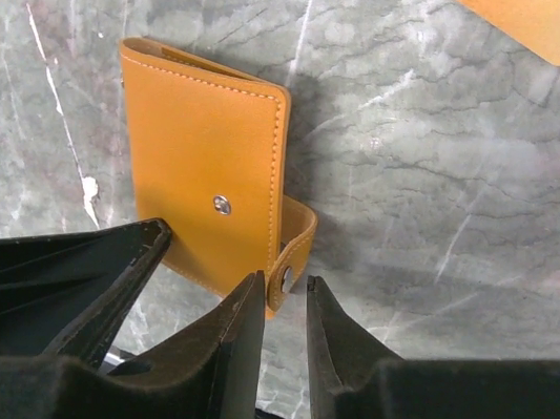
The wallet at (208, 113) lies roughly 7 centimeters from the fingertips.
